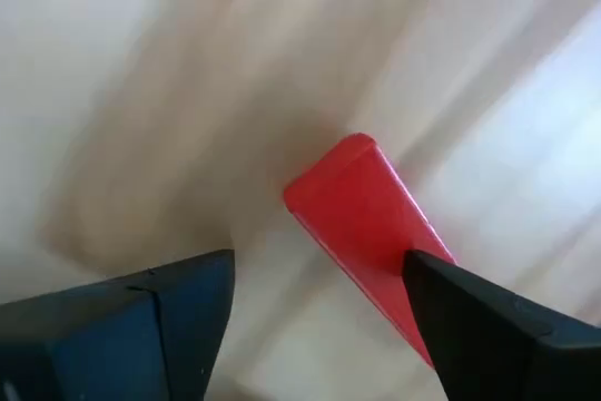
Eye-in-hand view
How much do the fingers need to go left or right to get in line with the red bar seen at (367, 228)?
Right: 1.2 cm
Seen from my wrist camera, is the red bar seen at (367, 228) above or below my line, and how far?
Up: 1.5 cm
